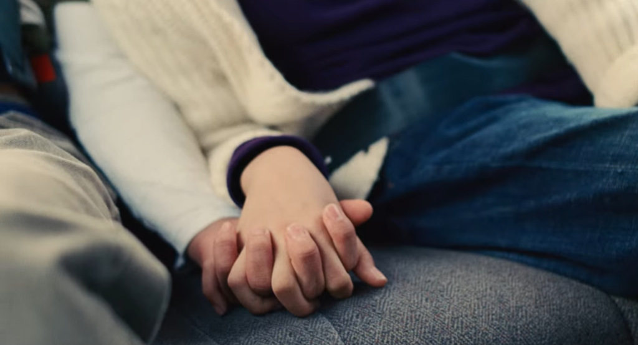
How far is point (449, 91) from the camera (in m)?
0.580
